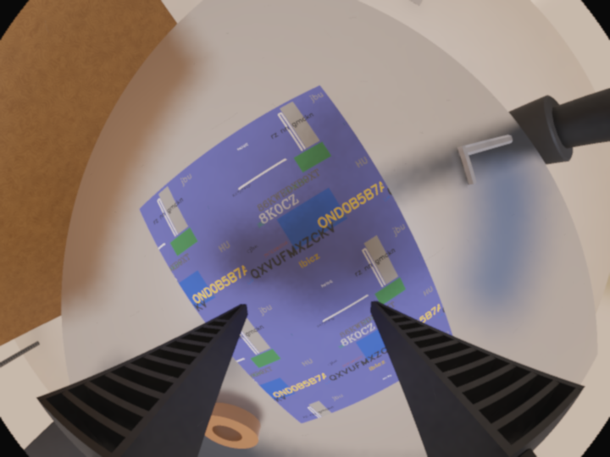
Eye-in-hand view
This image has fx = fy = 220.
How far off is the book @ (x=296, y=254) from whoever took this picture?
141 mm
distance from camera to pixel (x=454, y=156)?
146 mm
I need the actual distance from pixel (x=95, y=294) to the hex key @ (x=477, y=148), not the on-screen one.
390 mm
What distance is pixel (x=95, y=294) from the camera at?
154 mm
